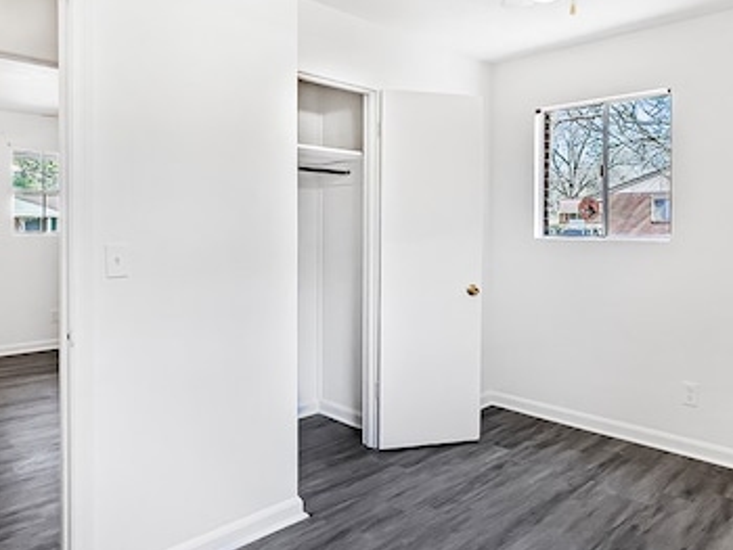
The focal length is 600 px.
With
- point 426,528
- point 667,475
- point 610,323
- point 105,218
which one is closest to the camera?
point 105,218

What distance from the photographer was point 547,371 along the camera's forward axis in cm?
412

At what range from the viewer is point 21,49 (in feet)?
9.79

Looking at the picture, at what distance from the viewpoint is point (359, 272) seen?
4.02 meters

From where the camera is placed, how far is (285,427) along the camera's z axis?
2753 mm

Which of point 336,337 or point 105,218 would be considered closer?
point 105,218

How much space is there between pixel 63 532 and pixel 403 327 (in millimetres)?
2064

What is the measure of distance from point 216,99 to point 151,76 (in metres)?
0.26

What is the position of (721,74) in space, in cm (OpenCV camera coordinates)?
(197, -110, 327)

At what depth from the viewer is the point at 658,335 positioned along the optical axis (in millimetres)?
3551

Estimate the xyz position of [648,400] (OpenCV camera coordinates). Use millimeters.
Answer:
(1745, 780, 3603)

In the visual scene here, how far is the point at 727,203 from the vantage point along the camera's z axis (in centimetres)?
327

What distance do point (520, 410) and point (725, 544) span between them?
1.88 meters

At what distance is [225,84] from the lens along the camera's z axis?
8.19ft

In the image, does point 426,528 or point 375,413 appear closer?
point 426,528

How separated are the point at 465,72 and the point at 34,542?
366 cm

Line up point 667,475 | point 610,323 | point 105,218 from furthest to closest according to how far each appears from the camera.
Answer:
point 610,323
point 667,475
point 105,218

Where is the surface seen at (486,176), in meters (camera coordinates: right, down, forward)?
(0.90, -0.72, 4.46)

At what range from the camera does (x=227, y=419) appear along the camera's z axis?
254cm

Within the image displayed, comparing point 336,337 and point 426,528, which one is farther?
point 336,337

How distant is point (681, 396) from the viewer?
11.3 ft

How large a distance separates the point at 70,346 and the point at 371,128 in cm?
212
